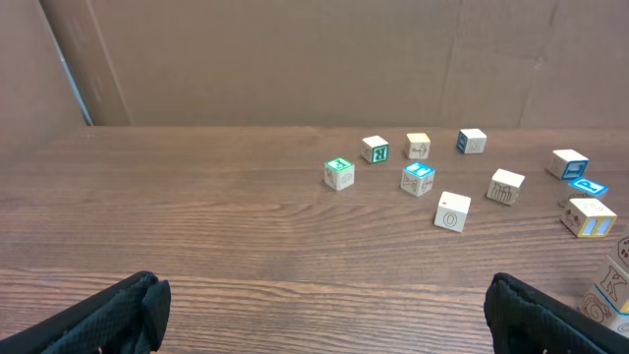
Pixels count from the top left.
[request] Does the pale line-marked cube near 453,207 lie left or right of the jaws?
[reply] The pale line-marked cube near 453,207? right.
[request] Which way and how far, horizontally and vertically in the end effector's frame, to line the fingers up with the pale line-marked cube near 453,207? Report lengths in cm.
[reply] Shift 15 cm right and 11 cm down.
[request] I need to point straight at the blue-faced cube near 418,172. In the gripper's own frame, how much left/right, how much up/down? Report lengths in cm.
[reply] It's 13 cm right and 10 cm down in the gripper's frame.
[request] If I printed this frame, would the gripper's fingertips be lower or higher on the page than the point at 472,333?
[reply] In the frame, the gripper's fingertips appear higher than the point at 472,333.
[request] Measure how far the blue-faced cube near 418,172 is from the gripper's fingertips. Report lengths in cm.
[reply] approx 34 cm
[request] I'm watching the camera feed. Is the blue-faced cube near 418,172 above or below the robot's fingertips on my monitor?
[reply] In the picture, the blue-faced cube near 418,172 is above the robot's fingertips.
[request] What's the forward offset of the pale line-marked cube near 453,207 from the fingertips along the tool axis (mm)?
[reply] 224 mm.
